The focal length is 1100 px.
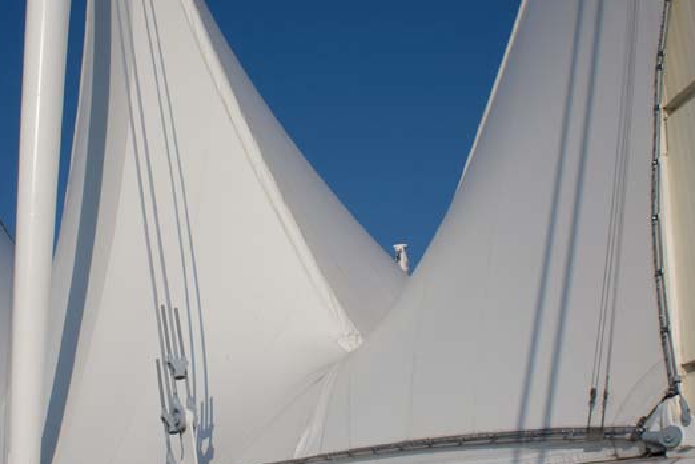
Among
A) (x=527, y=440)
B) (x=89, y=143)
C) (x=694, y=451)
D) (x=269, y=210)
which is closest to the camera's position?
(x=694, y=451)

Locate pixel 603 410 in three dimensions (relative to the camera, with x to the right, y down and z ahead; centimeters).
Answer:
(182, 127, 802)

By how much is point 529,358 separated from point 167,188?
326 inches

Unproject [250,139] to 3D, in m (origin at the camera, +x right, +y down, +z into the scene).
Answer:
(-1.32, -1.27, 15.06)

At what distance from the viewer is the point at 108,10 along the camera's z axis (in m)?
17.9

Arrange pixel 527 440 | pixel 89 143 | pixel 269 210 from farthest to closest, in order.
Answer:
pixel 89 143
pixel 269 210
pixel 527 440

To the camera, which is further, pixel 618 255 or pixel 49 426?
pixel 49 426

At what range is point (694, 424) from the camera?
7160 millimetres

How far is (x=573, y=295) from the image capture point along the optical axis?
28.7ft

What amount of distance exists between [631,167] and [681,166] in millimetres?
448

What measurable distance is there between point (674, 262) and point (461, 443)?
2.20 metres

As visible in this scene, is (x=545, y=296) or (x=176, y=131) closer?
(x=545, y=296)

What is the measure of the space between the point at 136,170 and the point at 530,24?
8075 millimetres

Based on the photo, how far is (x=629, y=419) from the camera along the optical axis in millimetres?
7828

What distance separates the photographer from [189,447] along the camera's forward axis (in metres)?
11.3

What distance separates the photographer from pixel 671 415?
7.16 meters

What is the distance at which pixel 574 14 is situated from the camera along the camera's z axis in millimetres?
9665

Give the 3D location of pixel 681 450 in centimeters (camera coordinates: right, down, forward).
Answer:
(208, 136, 705)

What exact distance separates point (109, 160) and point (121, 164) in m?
0.44

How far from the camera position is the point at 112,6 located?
57.7ft

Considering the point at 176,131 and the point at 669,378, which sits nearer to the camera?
the point at 669,378

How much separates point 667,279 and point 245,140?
7.98 m

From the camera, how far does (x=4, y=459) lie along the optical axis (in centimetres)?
1551
